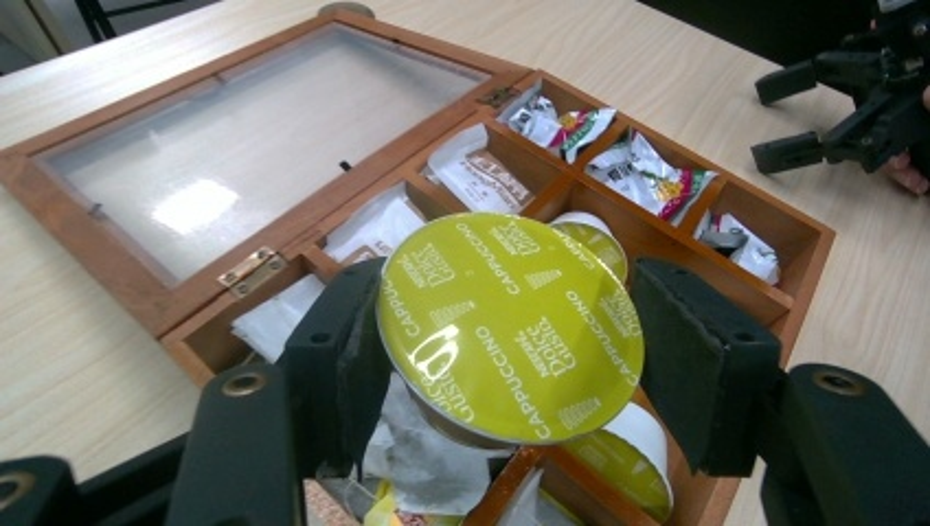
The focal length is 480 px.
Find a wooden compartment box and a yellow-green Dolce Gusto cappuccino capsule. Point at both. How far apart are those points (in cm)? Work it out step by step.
Wooden compartment box: pixel (251, 150), depth ≈ 30.2 cm
Yellow-green Dolce Gusto cappuccino capsule: pixel (507, 323), depth ≈ 9.0 cm
Difference in the image plane ≈ 16.7 cm
Depth difference = 30.2 - 9.0 = 21.2 cm
Straight-line distance = √(difference in the image plane² + depth difference²) = √(16.7² + 21.2²) = 27.0 cm
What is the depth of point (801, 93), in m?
0.39
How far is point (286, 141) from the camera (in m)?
0.31
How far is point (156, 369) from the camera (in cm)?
22.0
